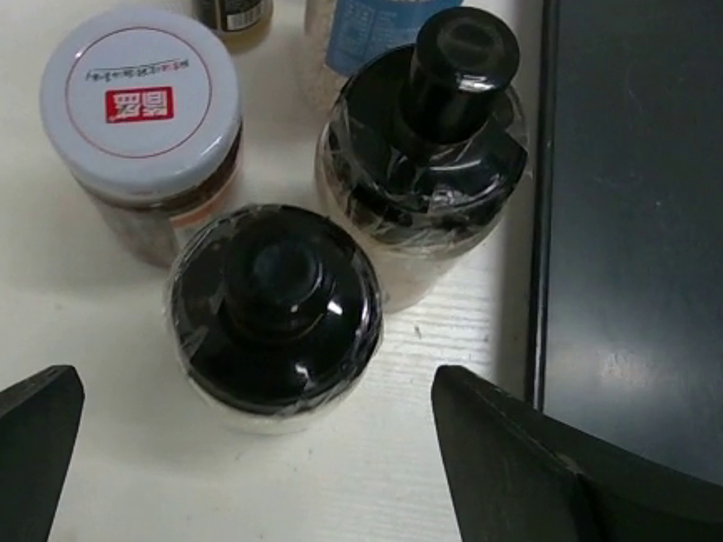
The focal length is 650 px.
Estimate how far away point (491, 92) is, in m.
0.152
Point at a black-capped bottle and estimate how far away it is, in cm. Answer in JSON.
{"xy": [423, 157], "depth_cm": 17.7}
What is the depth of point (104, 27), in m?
0.202
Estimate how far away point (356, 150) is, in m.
0.182
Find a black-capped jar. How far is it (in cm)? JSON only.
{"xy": [274, 309], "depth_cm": 13.7}
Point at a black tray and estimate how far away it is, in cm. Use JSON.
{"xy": [678, 276], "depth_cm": 29.0}
